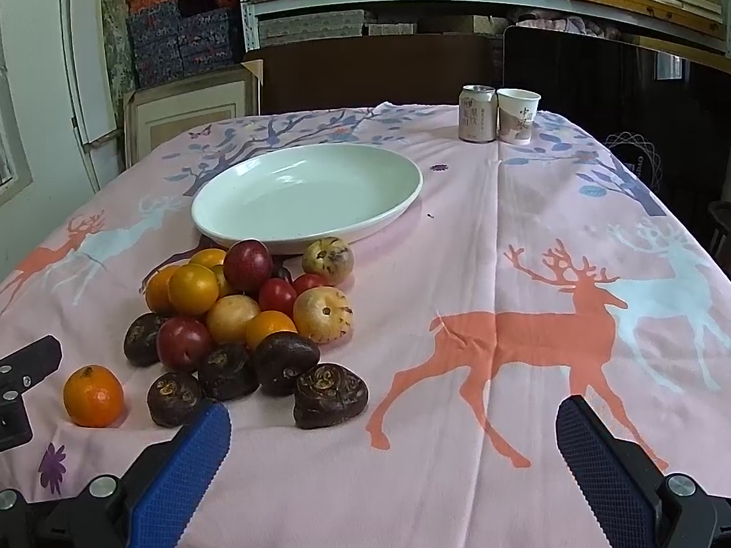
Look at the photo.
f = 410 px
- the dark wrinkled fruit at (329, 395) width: 0.042 m.
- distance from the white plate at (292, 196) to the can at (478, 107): 0.337 m.
